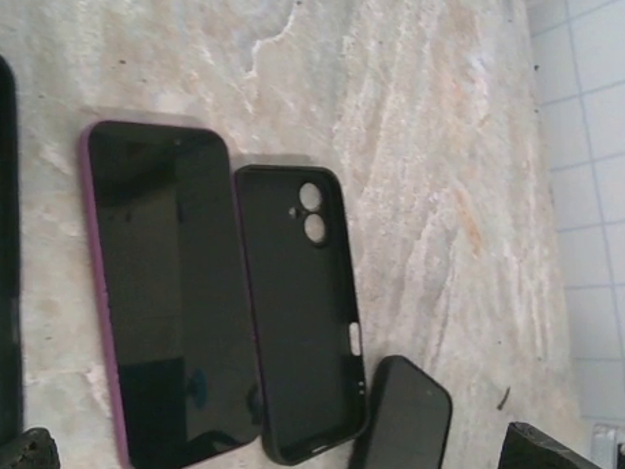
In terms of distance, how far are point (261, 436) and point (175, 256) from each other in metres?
0.098

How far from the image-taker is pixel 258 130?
11.27 inches

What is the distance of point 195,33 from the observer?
26.7 centimetres

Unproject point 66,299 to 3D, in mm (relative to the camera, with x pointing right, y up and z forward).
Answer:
(-95, -25, 197)

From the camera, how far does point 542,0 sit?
0.655 meters

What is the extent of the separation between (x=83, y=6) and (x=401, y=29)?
0.250 metres

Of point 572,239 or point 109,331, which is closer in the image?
point 109,331

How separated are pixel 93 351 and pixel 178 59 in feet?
0.466

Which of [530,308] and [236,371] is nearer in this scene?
[236,371]

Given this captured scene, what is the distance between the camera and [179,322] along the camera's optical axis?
222 millimetres

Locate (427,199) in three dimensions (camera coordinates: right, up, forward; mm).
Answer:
(82, 24, 396)

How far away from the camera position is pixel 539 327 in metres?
0.500

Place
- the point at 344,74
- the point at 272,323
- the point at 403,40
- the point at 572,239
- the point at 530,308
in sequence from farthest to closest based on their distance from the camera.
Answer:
the point at 572,239 > the point at 530,308 > the point at 403,40 > the point at 344,74 > the point at 272,323

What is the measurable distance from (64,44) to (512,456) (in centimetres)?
21.8

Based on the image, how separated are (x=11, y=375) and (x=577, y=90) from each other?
63.6 centimetres

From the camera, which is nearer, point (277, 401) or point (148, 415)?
point (148, 415)

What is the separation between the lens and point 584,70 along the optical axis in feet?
2.039

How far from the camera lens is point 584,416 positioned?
600mm

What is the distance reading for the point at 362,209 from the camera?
1.113 feet

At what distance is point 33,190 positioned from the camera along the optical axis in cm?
19.6

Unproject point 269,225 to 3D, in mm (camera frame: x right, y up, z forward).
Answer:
(-22, 4, 275)

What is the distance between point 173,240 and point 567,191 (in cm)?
52.9

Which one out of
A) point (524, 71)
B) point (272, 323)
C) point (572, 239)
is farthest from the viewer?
point (572, 239)
